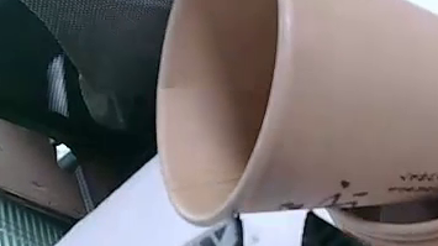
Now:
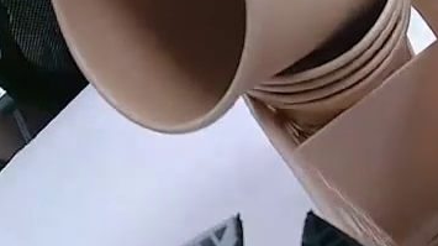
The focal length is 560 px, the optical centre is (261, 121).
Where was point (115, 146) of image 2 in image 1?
[176, 228]
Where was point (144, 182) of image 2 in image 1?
out of view
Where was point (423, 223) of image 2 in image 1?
out of view
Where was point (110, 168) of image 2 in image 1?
out of view
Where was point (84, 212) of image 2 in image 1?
out of view
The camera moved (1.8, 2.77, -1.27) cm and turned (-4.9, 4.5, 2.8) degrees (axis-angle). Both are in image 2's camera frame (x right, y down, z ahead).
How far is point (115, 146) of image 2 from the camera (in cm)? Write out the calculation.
Match in image 1: (176, 228)
Lens distortion: small
With the camera's turn undone = (176, 228) rotated by (4.9, -4.5, -2.8) degrees = (136, 185)
Disparity in y = 185 - 146 = 39 px
Pixels from centre = 185 - 121 = 64 px
Depth = (focal length · move down - pixels from centre · move ahead) / disparity = (560 · 2.77 - 64 · (-1.27)) / 39 = (1551.2 - (-81.28)) / 39 = 1632.48 / 39 = 41.9 cm
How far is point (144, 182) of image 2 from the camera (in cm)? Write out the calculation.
Match in image 1: out of view, so can't triangulate
Depth ≈ 39.7 cm
